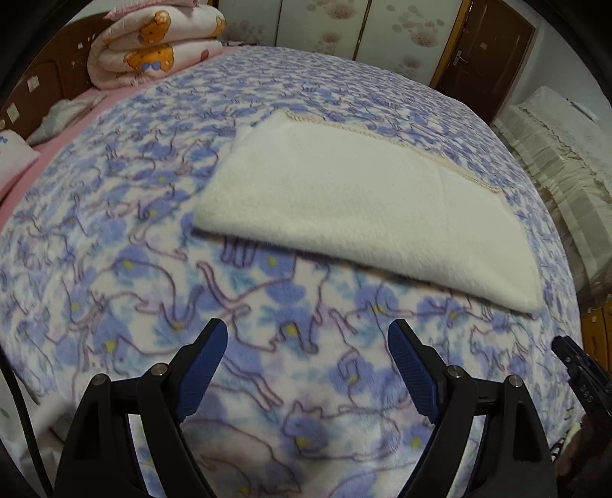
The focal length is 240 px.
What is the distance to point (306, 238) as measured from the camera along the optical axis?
24.9 centimetres

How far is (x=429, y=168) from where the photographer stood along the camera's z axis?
34.1cm

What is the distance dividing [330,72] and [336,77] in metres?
0.105

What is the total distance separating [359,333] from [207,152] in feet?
1.130

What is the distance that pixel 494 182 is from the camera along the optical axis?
1.471 ft

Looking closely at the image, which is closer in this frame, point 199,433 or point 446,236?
point 199,433

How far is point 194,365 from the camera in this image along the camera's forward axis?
7.5 cm

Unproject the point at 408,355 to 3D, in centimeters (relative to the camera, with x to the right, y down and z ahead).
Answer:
(4.3, 4.0, 8.6)

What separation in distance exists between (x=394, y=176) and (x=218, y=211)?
0.243 m

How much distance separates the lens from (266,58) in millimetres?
800

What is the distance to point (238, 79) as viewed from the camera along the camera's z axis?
0.554 meters

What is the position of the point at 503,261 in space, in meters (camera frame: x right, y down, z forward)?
(0.329, 0.002, 0.288)

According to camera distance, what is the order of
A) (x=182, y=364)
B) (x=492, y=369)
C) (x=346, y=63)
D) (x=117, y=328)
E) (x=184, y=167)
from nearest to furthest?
(x=182, y=364), (x=117, y=328), (x=492, y=369), (x=184, y=167), (x=346, y=63)

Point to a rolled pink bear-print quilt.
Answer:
[152, 41]

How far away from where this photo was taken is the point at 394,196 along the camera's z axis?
0.285 meters

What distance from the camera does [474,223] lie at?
299 millimetres

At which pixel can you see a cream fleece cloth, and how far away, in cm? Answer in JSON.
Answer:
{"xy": [352, 199], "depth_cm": 27.3}

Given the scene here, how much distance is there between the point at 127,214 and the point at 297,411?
0.992 ft

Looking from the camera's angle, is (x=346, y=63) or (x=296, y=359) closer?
(x=296, y=359)
